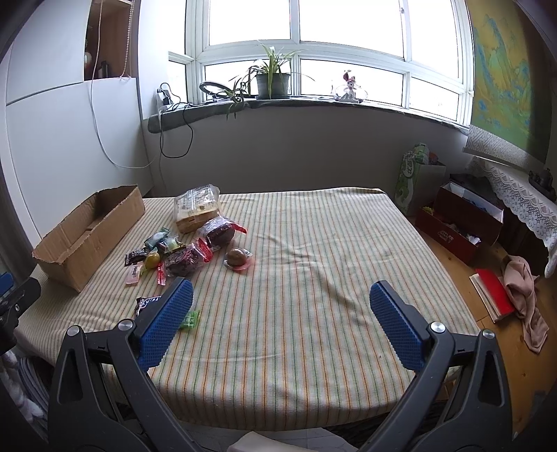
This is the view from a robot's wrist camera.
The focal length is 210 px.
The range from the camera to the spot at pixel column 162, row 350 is 2.6 inches.
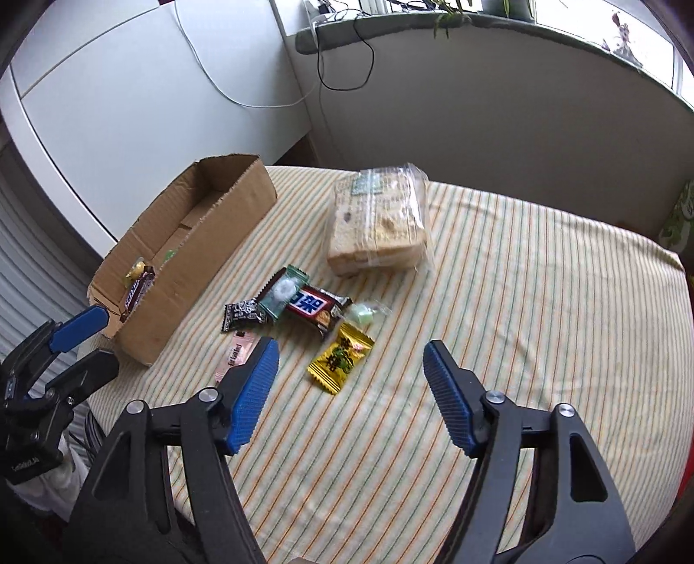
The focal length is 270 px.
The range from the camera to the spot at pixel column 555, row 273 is 7.2 inches.
